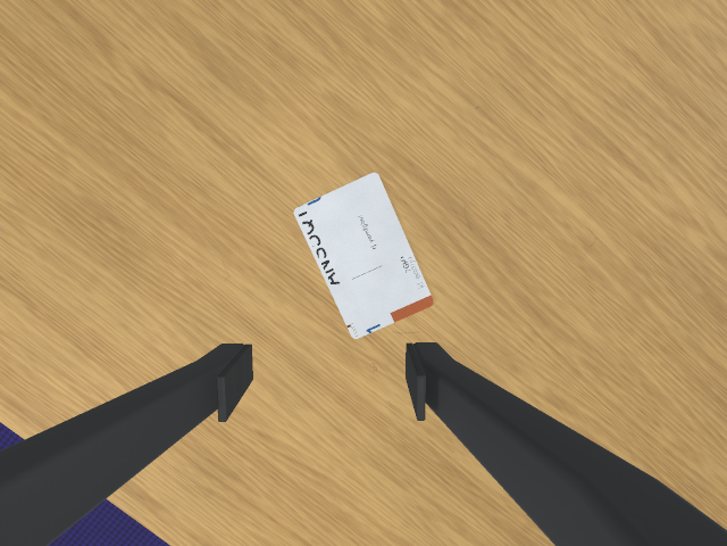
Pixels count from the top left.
What is the distance between the camera and the card at (x=364, y=255)? No need to be exact.

About 25 cm.

What distance is the point at (x=53, y=347) from the camera at? No need to be exact.

About 26 cm.

What distance is the point at (x=627, y=394) from the camera at? No need to be exact.

About 26 cm.

9.7 cm — is the point at (x=64, y=139) closer than that to the camera? True or false?

False.

Along the viewing direction, how far away is the point at (x=130, y=51)? No need to be exact.

About 23 cm.

How far is the point at (x=434, y=292) from me, looking through this camera? No need to be exact.

About 25 cm.

If I drew a straight line from the card at (x=364, y=255) to the point at (x=53, y=347), how long would it be? No need to be exact.

About 20 cm.

